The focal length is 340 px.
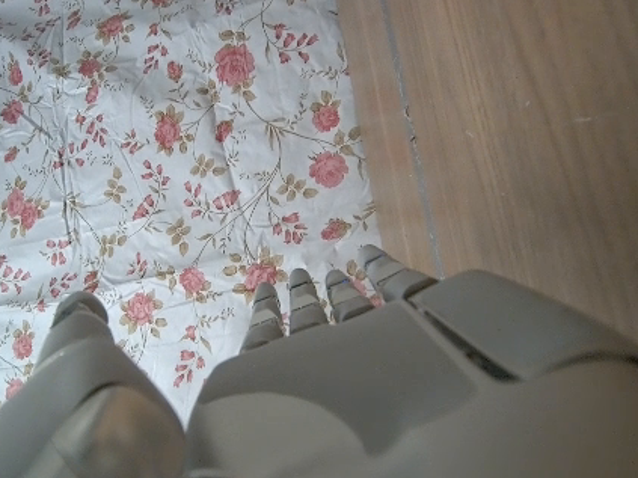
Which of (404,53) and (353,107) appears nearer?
(404,53)

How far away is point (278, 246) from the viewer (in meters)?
0.584

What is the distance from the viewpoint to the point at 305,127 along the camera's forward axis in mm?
616

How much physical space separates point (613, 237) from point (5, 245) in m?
0.922

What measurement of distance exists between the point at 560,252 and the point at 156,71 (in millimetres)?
737

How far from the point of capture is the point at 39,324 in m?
0.595

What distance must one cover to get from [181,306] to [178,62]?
0.457m

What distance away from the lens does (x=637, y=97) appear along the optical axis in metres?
0.114

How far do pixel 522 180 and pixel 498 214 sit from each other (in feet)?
0.098

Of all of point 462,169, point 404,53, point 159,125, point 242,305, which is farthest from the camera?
point 159,125

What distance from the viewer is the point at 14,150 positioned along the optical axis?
0.652 meters

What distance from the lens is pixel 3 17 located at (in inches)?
27.97

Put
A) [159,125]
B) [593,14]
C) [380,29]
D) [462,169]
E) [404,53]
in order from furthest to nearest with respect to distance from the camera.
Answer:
[159,125]
[380,29]
[404,53]
[462,169]
[593,14]

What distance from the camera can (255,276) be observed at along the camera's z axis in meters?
0.579

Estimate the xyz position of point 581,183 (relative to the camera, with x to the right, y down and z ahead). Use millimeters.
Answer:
(92, -18, 140)

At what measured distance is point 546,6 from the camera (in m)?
0.141

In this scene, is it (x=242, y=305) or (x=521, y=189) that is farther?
(x=242, y=305)

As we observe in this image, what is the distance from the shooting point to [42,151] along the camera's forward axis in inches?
25.41

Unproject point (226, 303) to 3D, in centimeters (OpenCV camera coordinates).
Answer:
(-16.6, 10.7, 57.9)

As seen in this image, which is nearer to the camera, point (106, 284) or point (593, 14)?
point (593, 14)

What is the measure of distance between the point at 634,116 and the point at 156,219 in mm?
647

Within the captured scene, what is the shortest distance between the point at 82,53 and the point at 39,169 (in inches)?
10.03

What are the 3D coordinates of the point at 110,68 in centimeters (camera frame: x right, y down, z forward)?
(-44.5, -33.6, 65.6)
